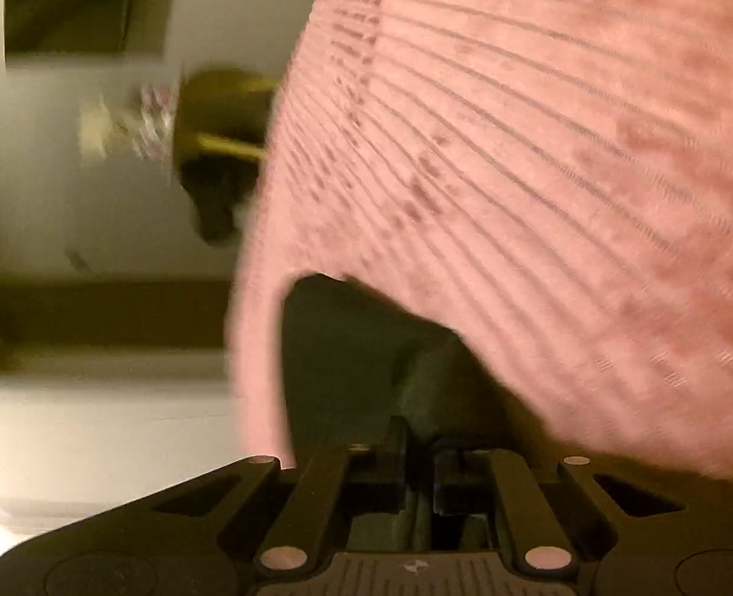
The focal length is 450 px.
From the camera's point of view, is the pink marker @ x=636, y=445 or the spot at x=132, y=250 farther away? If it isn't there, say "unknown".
unknown
For this image, determine the depth of the spot at x=92, y=18.
The depth is 47.9 inches.
Point to the pink bedspread, then give the depth in inches. If it isn't there, say "unknown".
x=590, y=155, 4.3 inches
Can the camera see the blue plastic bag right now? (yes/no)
no
If I'm looking through this camera, how far away is the spot at x=457, y=260?
That's 6.8 inches.
